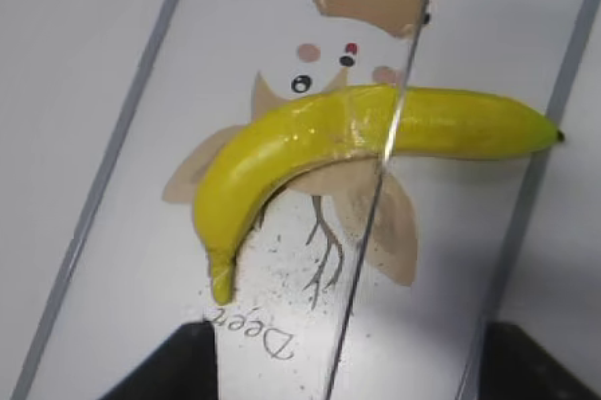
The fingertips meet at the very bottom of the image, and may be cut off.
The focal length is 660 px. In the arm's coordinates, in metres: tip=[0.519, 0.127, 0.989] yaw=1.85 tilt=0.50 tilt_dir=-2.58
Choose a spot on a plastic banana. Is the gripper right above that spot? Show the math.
Plastic banana: at (314, 130)
Where the gripper would land: (400, 317)
Gap right in the image ≈ -0.037 m
Gap up in the image ≈ 0.085 m
Image right, in the arm's axes = (cos(yaw), sin(yaw)) = (cos(1.85), sin(1.85)) = (-0.276, 0.961)
Image up, in the arm's axes = (-sin(yaw), cos(yaw)) = (-0.961, -0.276)
Move = gap right × image right + gap up × image up = -0.037 × (-0.276, 0.961) + 0.085 × (-0.961, -0.276) = (-0.071, -0.059) m
Target = tip + move = (0.519, 0.127) + (-0.071, -0.059) = (0.448, 0.068) m
Distance to move = √((-0.071)² + (-0.059)²) = 0.092 m
Lined up (within 0.02 m)? 0.092 ≥ 0.02, so no
